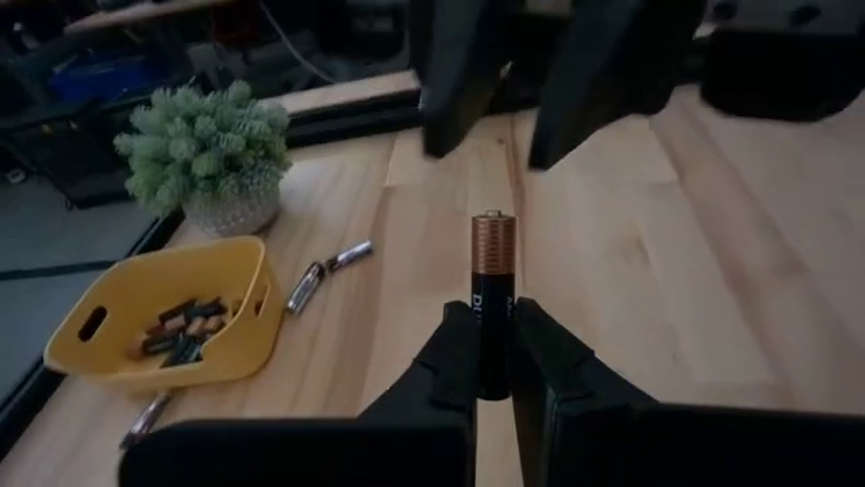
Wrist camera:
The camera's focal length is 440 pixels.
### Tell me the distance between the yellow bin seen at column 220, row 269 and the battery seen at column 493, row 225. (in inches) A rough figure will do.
~13 inches

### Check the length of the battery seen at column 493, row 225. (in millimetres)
~41 millimetres

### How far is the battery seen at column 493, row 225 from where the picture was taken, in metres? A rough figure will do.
~0.10 metres

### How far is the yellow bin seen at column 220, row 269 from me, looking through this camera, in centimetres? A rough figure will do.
~36 centimetres

